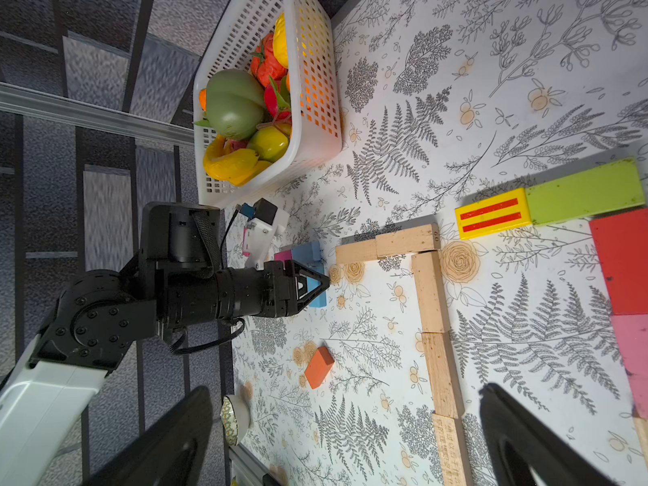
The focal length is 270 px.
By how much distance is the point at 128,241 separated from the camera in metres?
0.67

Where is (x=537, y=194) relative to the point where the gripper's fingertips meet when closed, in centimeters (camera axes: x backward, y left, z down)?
(-10.5, -15.9, -8.7)

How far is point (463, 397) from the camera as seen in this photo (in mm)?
258

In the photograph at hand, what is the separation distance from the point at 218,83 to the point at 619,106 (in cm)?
46.8

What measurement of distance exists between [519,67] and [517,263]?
156 mm

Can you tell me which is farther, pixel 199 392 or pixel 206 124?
pixel 206 124

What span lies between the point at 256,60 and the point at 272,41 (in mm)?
55

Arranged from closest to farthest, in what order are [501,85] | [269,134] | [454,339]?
[501,85], [454,339], [269,134]

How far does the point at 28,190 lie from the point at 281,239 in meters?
0.52

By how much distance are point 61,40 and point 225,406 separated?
71.6 centimetres

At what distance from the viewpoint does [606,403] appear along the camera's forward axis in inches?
7.06

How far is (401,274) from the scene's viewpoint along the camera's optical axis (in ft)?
1.03

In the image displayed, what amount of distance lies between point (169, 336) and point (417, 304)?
0.27 m

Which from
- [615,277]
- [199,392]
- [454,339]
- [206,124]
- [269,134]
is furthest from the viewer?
[206,124]

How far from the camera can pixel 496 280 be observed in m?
0.23

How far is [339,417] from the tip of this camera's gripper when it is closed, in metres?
0.36

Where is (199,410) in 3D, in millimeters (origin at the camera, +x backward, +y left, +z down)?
(-92, 40, 51)

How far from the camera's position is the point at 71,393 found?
25.3cm

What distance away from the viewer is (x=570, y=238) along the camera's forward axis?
195 mm

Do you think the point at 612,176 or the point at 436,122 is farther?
the point at 436,122

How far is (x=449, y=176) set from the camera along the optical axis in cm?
26.9

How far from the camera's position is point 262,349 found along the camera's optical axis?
588 mm

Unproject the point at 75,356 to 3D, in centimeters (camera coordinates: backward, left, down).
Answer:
(-24.9, 21.2, 9.1)

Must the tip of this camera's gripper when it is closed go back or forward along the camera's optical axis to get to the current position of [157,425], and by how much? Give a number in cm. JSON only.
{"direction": "back", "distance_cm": 1.7}

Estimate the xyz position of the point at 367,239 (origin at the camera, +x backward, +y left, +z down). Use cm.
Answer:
(-35.6, -5.9, -0.4)

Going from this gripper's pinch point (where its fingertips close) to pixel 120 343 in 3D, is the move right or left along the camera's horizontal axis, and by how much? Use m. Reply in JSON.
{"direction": "left", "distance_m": 0.193}

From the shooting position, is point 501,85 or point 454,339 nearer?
point 501,85
